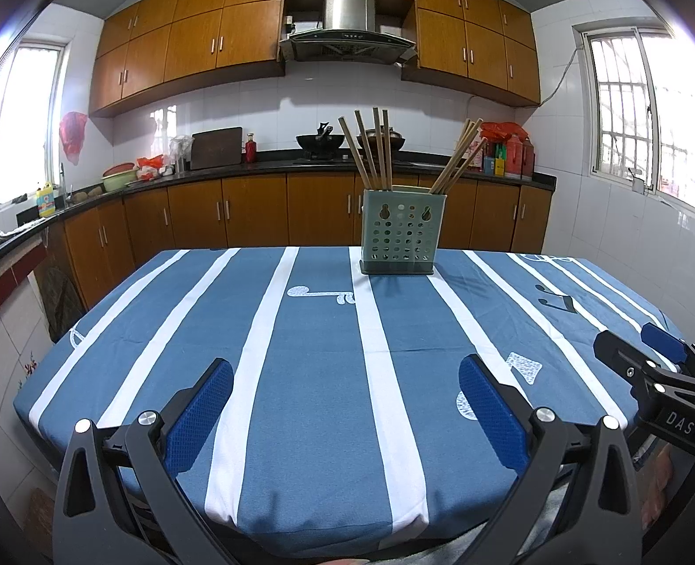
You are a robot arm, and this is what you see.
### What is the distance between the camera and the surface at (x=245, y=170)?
1345 mm

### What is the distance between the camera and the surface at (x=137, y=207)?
1313 mm

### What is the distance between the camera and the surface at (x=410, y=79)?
1616 mm

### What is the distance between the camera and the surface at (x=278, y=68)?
1368 mm

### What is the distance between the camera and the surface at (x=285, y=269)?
472 mm

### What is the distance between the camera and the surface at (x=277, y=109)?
1675 mm

